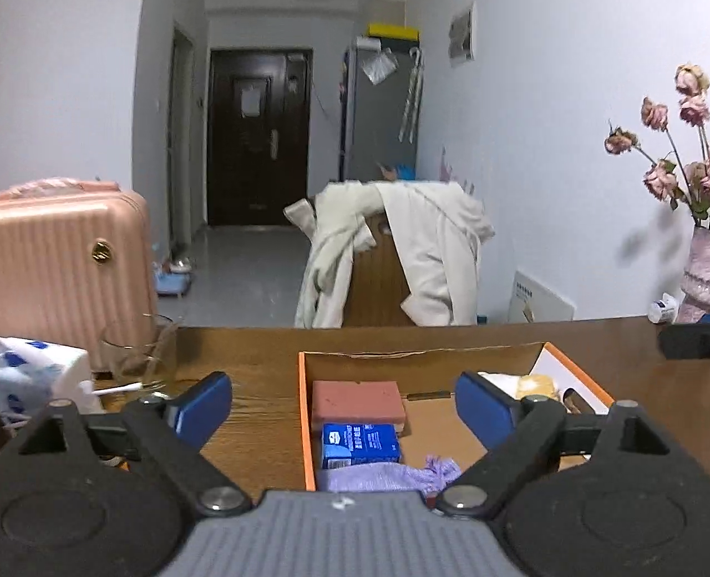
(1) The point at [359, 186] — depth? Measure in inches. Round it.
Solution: The z-distance from the camera to the point at [359, 186] is 47 in.
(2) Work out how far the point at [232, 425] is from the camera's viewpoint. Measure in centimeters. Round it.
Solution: The point at [232, 425] is at a depth of 44 cm.
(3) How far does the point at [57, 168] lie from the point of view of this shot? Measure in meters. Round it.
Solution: The camera is separated from the point at [57, 168] by 2.18 m.
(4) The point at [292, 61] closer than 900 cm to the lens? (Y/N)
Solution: Y.
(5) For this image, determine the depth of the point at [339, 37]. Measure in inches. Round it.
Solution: The point at [339, 37] lies at roughly 161 in from the camera.
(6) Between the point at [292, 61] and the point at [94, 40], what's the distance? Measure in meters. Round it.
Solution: The estimated distance from the point at [94, 40] to the point at [292, 61] is 2.59 m.
